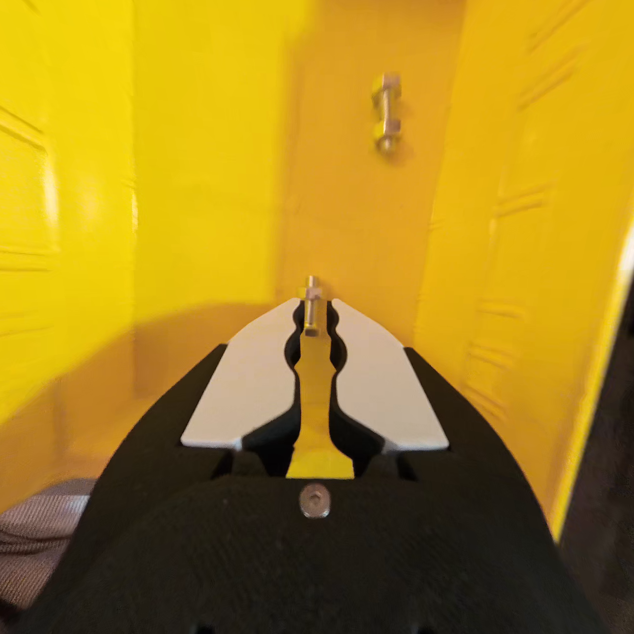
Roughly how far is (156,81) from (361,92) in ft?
0.382

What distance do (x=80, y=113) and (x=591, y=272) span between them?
0.213 metres

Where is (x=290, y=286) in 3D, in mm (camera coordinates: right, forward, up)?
(-17, 173, 20)

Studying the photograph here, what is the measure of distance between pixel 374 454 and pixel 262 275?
12.9 cm

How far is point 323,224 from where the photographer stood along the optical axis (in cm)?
16.9

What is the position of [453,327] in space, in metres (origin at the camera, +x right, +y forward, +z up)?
(0.078, 0.152, -0.006)

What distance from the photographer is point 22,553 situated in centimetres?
24.6

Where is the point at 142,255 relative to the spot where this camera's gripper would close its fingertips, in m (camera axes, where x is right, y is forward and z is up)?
(-0.104, 0.014, 0.030)

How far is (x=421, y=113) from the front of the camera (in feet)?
0.542

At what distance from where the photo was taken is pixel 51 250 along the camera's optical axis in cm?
11.0

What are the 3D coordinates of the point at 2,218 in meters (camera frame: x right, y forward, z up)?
(-0.109, 0.092, 0.034)

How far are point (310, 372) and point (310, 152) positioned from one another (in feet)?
0.460

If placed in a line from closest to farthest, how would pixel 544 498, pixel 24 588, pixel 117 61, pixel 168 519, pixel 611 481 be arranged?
pixel 168 519, pixel 544 498, pixel 117 61, pixel 24 588, pixel 611 481

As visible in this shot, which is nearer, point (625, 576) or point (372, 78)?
point (372, 78)

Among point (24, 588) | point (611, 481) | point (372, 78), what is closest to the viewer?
point (372, 78)

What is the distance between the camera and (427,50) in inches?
6.30

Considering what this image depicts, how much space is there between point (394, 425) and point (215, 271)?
140 mm

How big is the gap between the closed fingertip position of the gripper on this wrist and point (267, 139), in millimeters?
104

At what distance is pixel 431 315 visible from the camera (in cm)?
17.1

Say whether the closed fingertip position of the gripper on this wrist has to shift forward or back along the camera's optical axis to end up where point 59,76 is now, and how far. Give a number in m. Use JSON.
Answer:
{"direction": "back", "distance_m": 0.039}

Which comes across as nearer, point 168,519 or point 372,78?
point 168,519

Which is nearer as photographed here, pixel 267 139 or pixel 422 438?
pixel 422 438

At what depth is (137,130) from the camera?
5.89 inches

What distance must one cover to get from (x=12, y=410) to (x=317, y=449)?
0.127m

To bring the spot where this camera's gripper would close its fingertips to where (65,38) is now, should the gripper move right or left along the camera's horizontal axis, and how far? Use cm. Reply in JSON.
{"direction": "left", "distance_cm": 10.1}

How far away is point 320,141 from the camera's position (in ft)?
0.531

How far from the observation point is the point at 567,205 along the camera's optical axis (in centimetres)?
9.9
